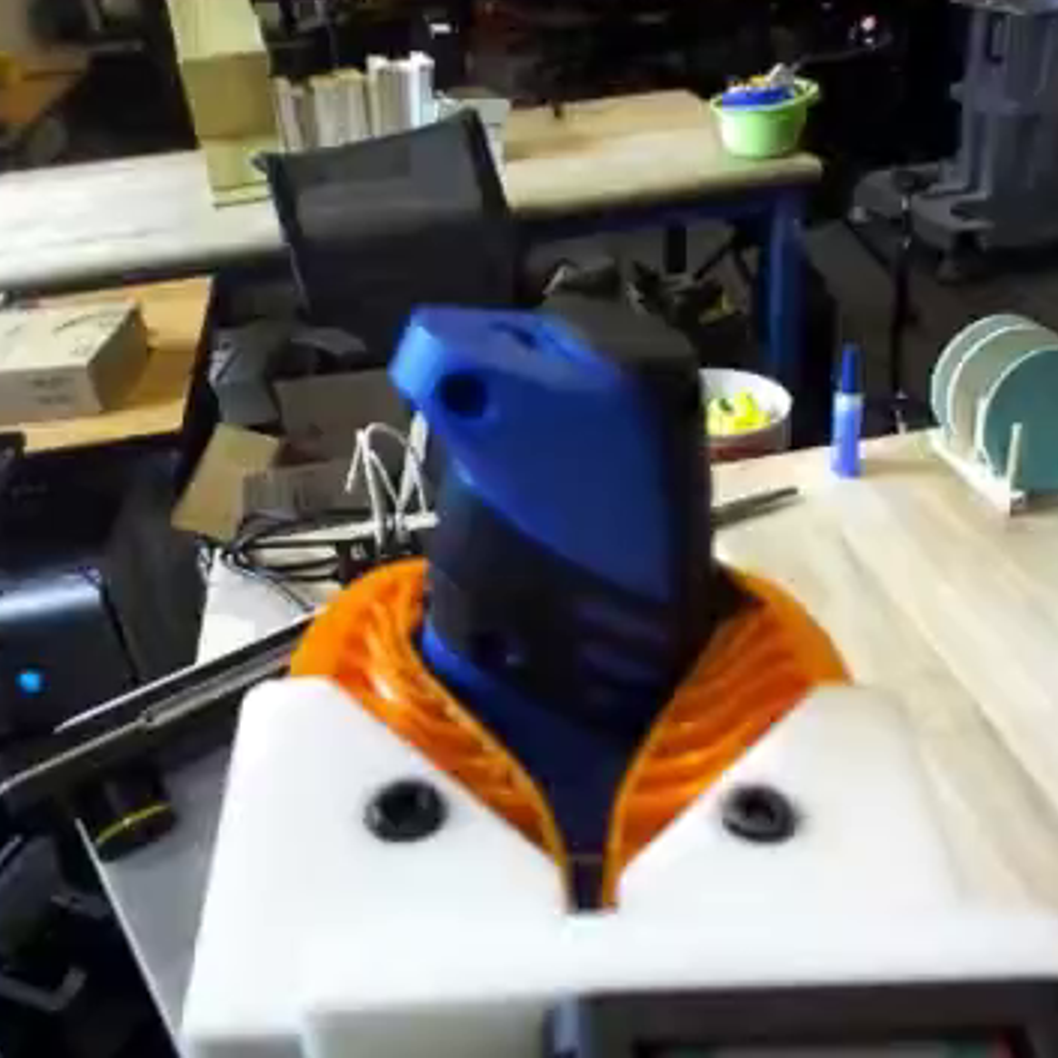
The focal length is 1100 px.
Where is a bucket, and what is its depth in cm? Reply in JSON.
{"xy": [756, 127], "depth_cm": 206.9}
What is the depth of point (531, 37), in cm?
350.0
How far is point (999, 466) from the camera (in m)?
0.831
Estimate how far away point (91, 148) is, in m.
3.735
